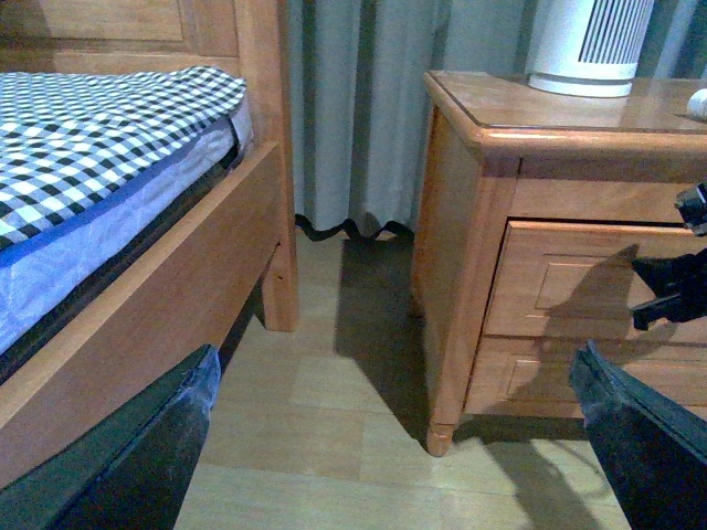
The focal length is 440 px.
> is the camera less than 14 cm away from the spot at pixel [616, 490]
Yes
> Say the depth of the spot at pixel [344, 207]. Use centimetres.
117.2 cm
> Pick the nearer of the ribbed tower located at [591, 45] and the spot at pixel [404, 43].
The ribbed tower located at [591, 45]
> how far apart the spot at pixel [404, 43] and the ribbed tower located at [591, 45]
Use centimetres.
50.9 cm
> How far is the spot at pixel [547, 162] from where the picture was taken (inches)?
15.8 in
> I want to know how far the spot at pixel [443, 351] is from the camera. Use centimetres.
54.6 cm
